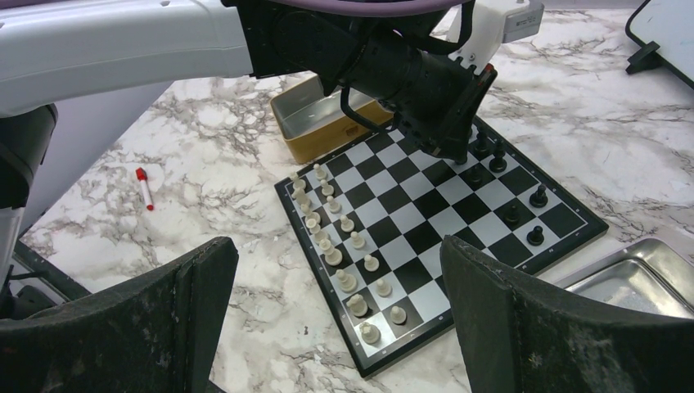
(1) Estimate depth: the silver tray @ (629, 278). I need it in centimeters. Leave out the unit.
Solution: 32.5
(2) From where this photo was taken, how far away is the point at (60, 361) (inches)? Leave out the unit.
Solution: 2.4
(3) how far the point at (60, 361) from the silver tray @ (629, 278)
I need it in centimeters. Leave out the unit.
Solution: 41.0
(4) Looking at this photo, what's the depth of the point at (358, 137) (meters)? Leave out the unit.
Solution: 0.510
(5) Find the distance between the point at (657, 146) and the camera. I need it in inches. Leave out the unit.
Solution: 15.6
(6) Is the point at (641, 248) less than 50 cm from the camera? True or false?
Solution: true
